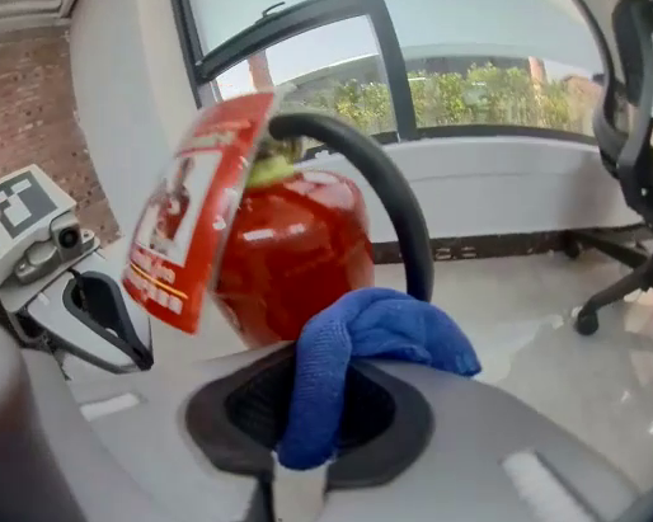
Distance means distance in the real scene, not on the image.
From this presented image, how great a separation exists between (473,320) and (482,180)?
400 millimetres

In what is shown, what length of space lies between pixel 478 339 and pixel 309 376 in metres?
0.50

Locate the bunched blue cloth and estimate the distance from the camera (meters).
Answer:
(377, 330), 0.090 meters

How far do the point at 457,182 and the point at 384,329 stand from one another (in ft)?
1.96

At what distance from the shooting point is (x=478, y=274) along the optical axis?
21.27 inches

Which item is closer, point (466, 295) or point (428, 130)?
point (466, 295)

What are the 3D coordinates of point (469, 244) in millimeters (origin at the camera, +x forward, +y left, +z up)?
(576, -491, 51)

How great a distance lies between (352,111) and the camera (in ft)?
2.35

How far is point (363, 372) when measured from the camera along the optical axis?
0.248ft

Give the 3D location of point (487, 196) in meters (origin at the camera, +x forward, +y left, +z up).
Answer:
(0.479, -0.499, 0.192)

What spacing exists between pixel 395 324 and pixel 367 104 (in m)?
0.94

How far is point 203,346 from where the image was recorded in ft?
1.73

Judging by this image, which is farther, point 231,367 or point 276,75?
point 276,75

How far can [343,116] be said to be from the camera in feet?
2.41

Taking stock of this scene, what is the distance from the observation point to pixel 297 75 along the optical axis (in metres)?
0.66

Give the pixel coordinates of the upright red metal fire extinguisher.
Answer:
(295,249)

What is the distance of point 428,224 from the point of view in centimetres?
57.8

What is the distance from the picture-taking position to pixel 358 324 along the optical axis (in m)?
0.09

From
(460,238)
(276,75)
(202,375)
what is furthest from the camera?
(276,75)
